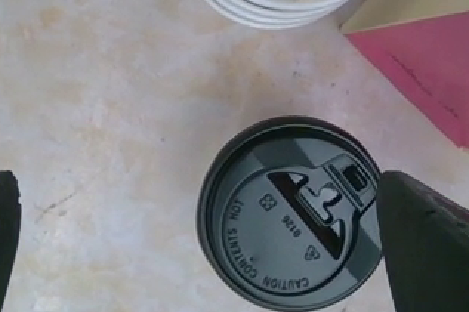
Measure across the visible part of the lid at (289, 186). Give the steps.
Physical span ≈ 8.7 cm
Edges: (289, 117), (289, 309)
Span in the image = 309 - 117 = 192 px
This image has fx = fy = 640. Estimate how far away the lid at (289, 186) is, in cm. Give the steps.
Depth = focal length · physical span / span in the image = 640 · 8.7 / 192 = 29.0 cm
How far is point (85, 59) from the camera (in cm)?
40.2
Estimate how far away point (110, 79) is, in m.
0.403
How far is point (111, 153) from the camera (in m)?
0.403
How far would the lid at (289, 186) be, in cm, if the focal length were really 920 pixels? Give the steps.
Depth = focal length · physical span / span in the image = 920 · 8.7 / 192 = 41.7 cm
